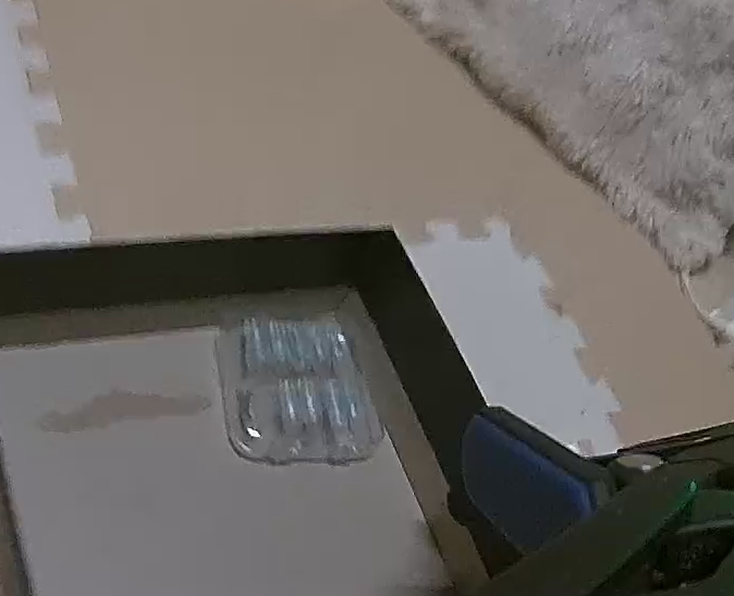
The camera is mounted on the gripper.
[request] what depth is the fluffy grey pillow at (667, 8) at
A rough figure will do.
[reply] 53 centimeters
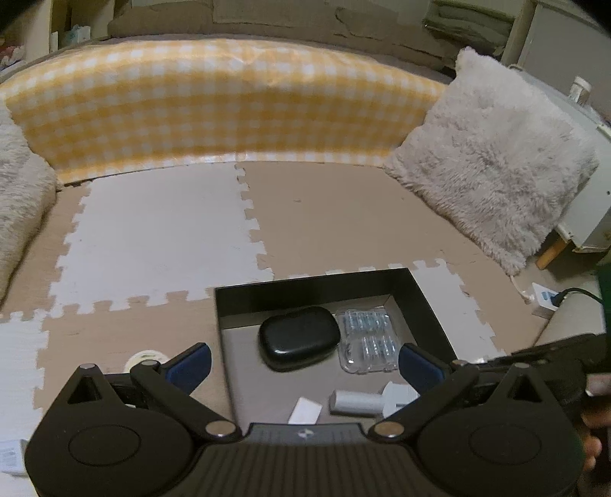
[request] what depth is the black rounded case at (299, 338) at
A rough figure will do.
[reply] 26 centimeters
